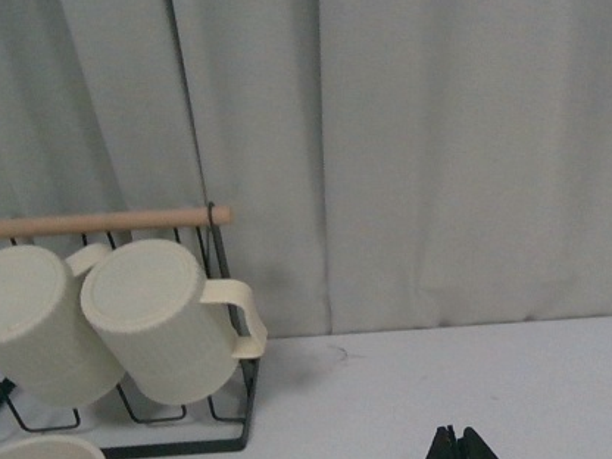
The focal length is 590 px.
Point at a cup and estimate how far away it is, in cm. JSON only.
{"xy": [150, 300], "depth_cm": 36.3}
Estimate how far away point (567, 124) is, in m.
0.466
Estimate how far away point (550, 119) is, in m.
0.463
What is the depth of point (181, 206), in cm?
47.6
